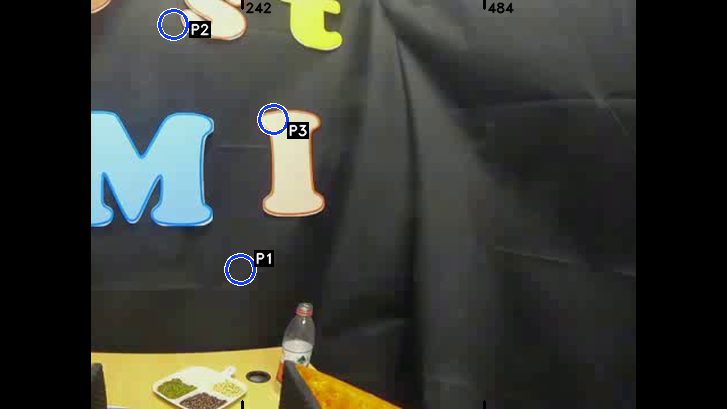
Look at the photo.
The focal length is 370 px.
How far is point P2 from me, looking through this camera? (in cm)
75.4
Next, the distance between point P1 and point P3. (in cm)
44.6
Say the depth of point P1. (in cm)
85.4
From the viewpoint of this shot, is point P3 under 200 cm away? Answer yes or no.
Yes.
